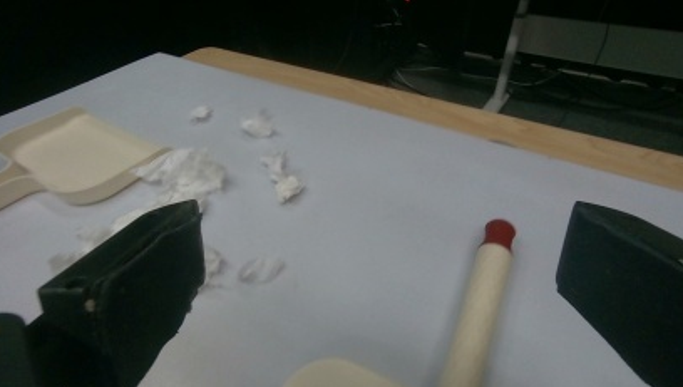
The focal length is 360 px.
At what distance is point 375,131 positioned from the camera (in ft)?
1.308

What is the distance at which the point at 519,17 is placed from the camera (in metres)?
1.406

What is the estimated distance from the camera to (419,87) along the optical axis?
184.3cm

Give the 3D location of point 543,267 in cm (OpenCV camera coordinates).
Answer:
(14.6, 5.3, 26.1)

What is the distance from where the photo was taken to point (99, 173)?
357mm

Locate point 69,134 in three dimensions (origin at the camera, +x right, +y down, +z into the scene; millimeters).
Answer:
(-311, -67, 413)

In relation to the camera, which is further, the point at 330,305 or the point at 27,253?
the point at 27,253

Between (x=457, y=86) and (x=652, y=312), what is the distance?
6.341 feet

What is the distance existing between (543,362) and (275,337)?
0.530 ft

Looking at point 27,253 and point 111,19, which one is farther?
point 111,19

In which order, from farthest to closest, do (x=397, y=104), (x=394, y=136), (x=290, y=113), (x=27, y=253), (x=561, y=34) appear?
(x=561, y=34) → (x=397, y=104) → (x=290, y=113) → (x=394, y=136) → (x=27, y=253)

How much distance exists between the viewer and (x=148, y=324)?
0.217 feet

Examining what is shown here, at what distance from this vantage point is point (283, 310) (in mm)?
242

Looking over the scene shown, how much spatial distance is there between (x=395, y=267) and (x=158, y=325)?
0.694 ft

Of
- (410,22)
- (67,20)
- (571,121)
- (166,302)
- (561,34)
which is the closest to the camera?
(166,302)

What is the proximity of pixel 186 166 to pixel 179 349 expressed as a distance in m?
0.177

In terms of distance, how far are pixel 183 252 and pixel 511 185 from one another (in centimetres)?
31.3

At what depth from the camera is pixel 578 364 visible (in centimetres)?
21.1

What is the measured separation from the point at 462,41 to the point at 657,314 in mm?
1804

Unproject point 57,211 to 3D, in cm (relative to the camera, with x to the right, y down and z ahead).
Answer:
(-25.1, 1.6, 31.9)

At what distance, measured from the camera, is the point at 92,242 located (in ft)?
0.953

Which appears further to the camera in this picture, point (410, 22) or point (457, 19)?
point (410, 22)

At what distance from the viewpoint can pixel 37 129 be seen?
403 millimetres
